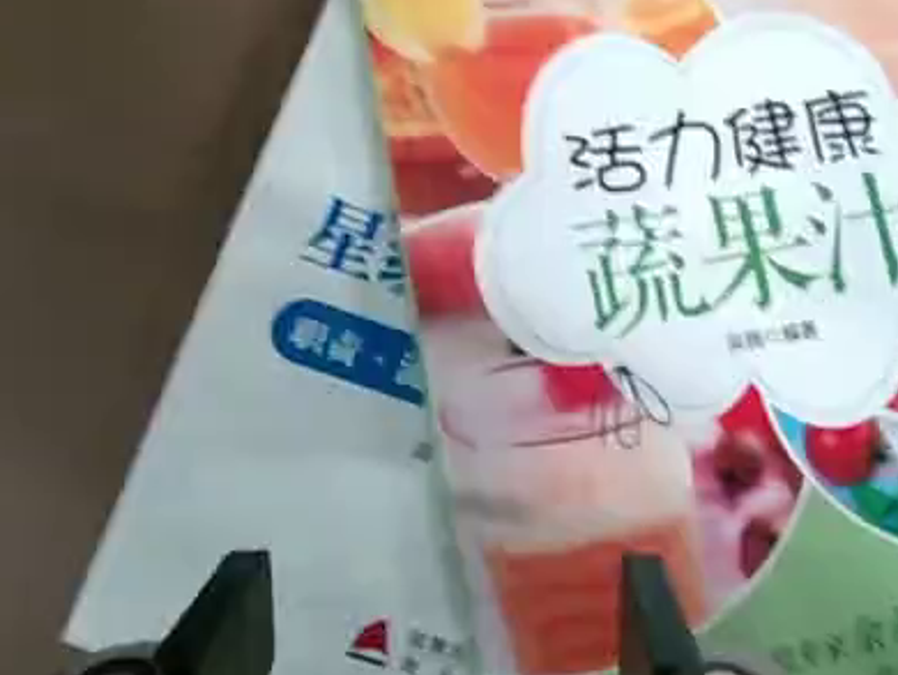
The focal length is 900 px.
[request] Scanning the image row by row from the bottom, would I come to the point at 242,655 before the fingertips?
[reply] yes
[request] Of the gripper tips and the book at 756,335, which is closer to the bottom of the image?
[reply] the gripper tips
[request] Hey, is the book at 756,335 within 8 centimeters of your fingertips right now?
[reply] no
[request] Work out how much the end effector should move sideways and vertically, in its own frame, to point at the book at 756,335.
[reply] right: 7.4 centimeters and up: 3.1 centimeters
